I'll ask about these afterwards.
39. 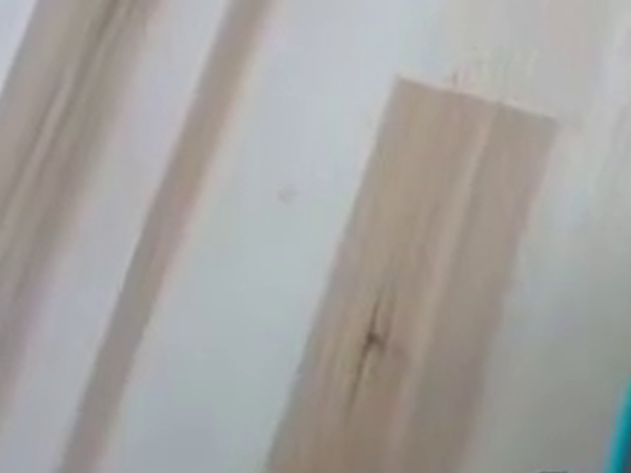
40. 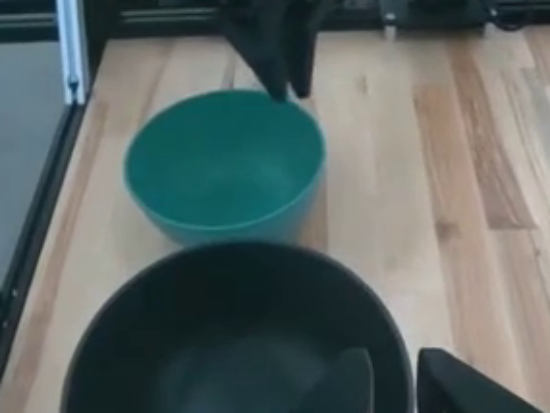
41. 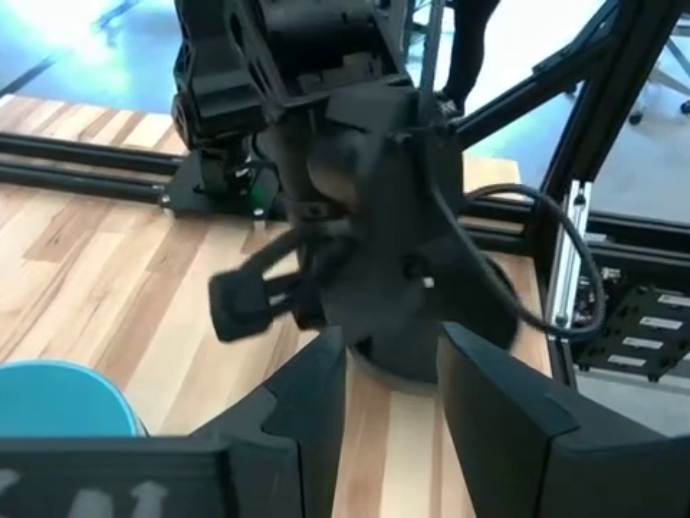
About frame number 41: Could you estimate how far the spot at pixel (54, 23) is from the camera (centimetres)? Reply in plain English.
Estimated at 300.0 centimetres.

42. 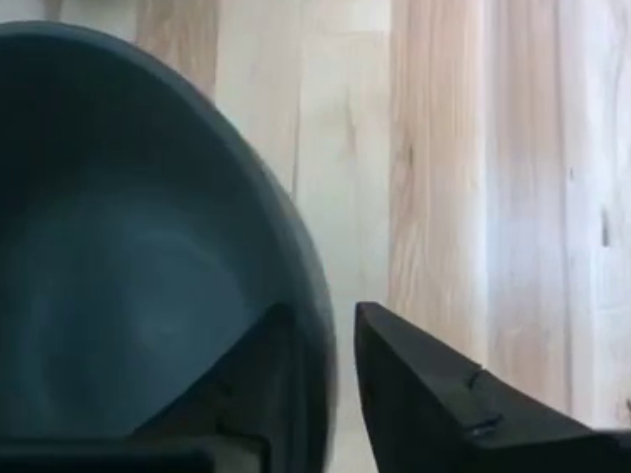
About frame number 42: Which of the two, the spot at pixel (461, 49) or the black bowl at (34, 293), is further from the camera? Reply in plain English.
The spot at pixel (461, 49) is the more distant one.

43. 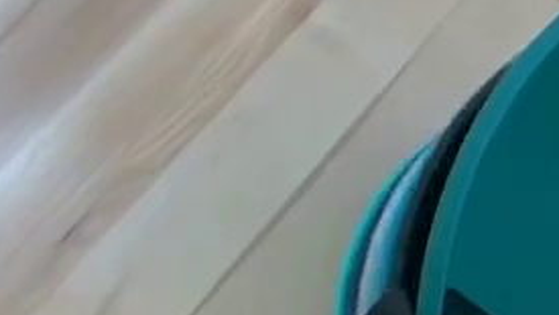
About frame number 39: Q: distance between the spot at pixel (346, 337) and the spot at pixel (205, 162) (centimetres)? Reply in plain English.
About 5.2 centimetres, straight-line.

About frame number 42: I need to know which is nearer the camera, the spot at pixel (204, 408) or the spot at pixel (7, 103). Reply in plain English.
The spot at pixel (204, 408) is nearer the lens.

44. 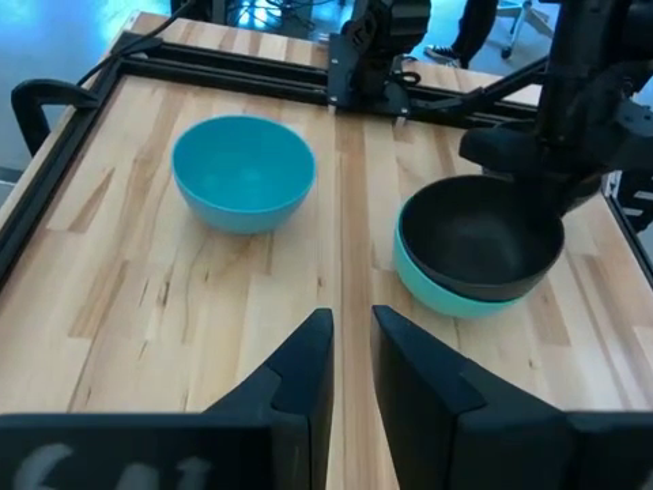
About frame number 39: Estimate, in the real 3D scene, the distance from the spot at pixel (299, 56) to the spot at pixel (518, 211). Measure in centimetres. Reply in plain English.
It comes to 6.2 centimetres.

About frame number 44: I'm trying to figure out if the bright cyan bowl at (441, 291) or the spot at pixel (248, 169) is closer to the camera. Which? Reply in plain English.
Pretty sure it's the bright cyan bowl at (441, 291).

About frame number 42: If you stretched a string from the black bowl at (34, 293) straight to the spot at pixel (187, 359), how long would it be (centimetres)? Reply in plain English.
I'd say 5.2 centimetres.

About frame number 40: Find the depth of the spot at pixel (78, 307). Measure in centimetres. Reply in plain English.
48.2 centimetres or so.

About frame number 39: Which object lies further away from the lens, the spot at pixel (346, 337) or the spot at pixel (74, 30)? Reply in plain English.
The spot at pixel (74, 30) is deeper.

